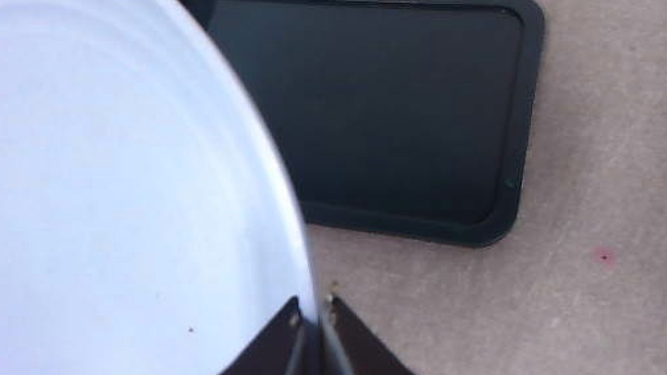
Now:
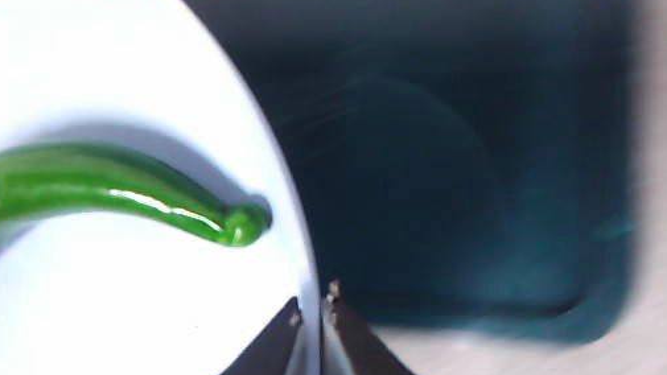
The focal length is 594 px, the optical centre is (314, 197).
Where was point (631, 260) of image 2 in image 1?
[519, 198]
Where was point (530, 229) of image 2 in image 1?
[467, 175]
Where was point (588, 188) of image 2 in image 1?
[502, 157]
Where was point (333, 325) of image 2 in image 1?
on the gripper
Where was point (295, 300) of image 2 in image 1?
on the gripper
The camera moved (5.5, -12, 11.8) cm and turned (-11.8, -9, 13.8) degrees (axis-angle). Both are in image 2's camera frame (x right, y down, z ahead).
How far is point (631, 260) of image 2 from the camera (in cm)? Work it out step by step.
Match in image 1: (519, 198)
Lens distortion: small
Corrected for the turn = (519, 198) rotated by (11.8, 9, -13.8) degrees = (616, 4)
Disparity in y = 4 - 260 = -256 px
Pixels from centre = 4 - 197 = -193 px
Depth = (focal length * move down - pixels from centre * move ahead) / disparity = (594 * (-12) - (-193) * 11.8) / (-256) = (-7128 - (-2277.4)) / (-256) = -4850.6 / (-256) = 18.9 cm
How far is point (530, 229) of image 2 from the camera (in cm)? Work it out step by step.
Match in image 1: (467, 175)
Lens distortion: small
Corrected for the turn = (467, 175) rotated by (11.8, 9, -13.8) degrees = (552, -6)
Disparity in y = -6 - 229 = -235 px
Pixels from centre = -6 - 197 = -203 px
Depth = (focal length * move down - pixels from centre * move ahead) / disparity = (594 * (-12) - (-203) * 11.8) / (-235) = (-7128 - (-2395.4)) / (-235) = -4732.6 / (-235) = 20.1 cm
